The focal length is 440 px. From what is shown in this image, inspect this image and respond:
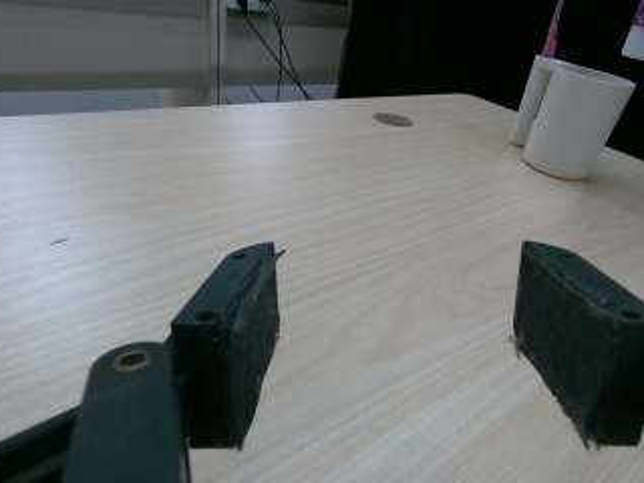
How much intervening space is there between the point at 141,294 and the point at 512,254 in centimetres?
22.7

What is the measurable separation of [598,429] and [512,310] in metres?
0.18

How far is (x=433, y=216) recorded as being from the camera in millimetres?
319

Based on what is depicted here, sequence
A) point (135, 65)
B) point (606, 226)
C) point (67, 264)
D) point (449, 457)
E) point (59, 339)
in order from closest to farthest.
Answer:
point (449, 457) → point (59, 339) → point (67, 264) → point (606, 226) → point (135, 65)

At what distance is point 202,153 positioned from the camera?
362 millimetres

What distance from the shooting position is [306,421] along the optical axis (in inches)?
6.61

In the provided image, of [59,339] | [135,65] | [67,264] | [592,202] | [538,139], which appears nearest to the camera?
[59,339]

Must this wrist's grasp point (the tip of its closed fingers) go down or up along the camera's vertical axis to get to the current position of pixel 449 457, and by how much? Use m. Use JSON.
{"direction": "down", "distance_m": 0.074}

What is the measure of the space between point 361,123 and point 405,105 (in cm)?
12.6

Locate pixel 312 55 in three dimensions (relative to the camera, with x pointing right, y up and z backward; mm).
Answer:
(-31, 731, -1723)

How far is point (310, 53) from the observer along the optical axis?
1.72 m

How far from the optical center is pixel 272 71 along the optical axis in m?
1.68

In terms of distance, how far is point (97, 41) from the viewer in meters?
1.38

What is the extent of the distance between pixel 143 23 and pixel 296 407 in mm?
1540

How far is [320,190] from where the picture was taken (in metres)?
0.33

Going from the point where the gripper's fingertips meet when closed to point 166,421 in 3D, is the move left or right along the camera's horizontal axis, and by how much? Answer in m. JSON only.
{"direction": "left", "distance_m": 0.040}

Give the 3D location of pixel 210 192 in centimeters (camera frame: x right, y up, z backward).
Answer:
(-7.6, 3.4, -31.0)

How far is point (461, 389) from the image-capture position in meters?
0.19

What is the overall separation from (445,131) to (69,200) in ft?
1.25

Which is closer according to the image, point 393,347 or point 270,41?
point 393,347

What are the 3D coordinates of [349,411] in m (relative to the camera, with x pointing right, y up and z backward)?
(0.011, -0.068, -0.173)

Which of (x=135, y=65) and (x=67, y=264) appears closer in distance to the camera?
(x=67, y=264)

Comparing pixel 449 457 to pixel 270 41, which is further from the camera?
pixel 270 41

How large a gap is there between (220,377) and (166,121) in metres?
0.39

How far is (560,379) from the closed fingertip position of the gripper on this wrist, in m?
0.04

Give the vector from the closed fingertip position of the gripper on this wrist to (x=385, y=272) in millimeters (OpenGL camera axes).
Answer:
(17, -11, -141)

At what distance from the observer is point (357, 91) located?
1.55m
